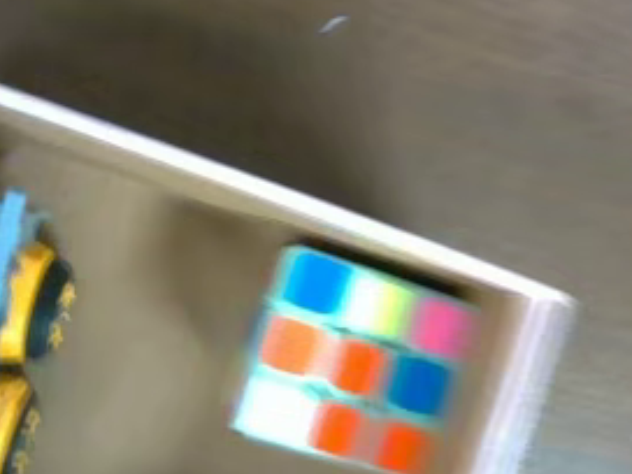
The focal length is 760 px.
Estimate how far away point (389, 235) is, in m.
0.175
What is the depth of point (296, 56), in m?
0.265
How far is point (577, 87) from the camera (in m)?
0.285
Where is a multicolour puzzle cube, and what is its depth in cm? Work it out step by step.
Position in the image: (361, 335)
Endpoints: (327, 457), (382, 272)
Span in the image = √((382 − 327)² + (457 − 272)²) = 193 px
True span ≈ 5.6 cm
Depth = focal length × true span / span in the image = 760 × 5.6 / 193 = 22.1 cm
